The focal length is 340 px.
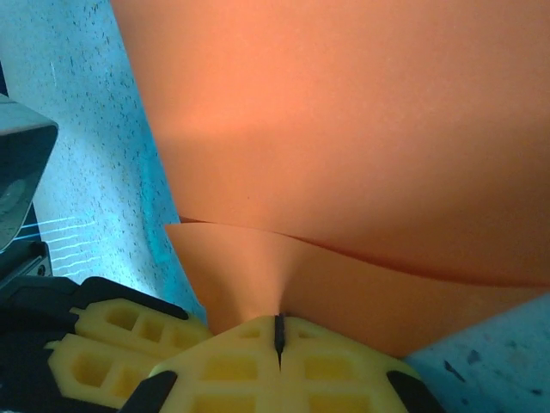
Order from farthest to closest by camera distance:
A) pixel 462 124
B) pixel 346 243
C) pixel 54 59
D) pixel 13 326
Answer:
pixel 54 59 → pixel 13 326 → pixel 346 243 → pixel 462 124

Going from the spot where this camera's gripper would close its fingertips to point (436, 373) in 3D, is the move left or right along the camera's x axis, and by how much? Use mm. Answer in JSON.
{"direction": "right", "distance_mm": 29}

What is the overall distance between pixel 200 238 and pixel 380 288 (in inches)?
2.69

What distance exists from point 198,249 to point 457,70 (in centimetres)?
9.6

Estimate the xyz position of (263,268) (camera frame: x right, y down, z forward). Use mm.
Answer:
(-4, 16, 93)

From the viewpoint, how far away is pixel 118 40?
0.144 meters

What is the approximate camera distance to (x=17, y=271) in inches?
4.87

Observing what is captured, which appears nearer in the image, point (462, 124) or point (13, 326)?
point (462, 124)

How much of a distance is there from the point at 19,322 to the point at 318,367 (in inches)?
3.55

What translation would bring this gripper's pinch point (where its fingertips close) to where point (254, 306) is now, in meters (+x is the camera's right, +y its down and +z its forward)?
(-0.008, -0.005, 0.009)

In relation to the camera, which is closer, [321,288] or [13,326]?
[321,288]

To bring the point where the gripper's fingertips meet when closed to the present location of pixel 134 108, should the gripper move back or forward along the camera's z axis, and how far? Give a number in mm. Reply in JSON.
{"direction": "forward", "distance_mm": 53}

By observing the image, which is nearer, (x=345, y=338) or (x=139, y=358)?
(x=345, y=338)

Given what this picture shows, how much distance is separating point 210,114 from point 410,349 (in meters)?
0.075

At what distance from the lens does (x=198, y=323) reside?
12.8cm

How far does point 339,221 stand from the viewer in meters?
0.070

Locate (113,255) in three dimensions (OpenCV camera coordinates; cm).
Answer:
(-10.9, 3.0, 22.4)

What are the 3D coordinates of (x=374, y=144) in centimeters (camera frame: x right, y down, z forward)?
(1.7, -1.1, 5.9)

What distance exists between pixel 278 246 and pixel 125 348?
0.061m

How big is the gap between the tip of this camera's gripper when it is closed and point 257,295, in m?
0.013

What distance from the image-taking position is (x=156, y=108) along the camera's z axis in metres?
0.114

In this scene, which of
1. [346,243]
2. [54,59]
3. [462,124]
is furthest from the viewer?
[54,59]

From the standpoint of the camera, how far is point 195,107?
97mm

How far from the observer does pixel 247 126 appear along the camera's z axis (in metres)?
0.084

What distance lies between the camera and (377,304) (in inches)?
2.65

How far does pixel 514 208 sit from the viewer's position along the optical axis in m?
0.046
